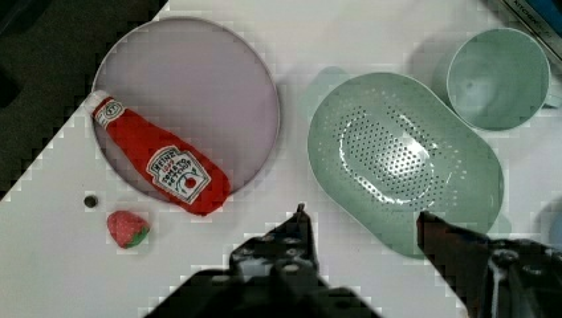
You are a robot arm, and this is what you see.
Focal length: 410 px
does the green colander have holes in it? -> Yes, lots of small ones.
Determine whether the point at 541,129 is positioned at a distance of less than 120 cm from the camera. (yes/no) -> yes
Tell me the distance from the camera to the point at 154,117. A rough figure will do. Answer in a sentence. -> Relative to the camera, the point at 154,117 sits at a depth of 56 cm.
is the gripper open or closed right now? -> The gripper is open, with its two fingers spread apart.
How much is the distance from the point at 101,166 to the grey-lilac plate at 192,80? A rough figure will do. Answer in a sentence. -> Measured in 3D, the distance from the point at 101,166 to the grey-lilac plate at 192,80 is 18 cm.
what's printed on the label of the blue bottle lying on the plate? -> The bottle is red, not blue; its label says Heinz.
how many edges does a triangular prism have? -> Nine edges.
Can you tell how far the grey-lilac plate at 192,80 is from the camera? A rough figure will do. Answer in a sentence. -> The camera sees the grey-lilac plate at 192,80 at a depth of 56 cm.
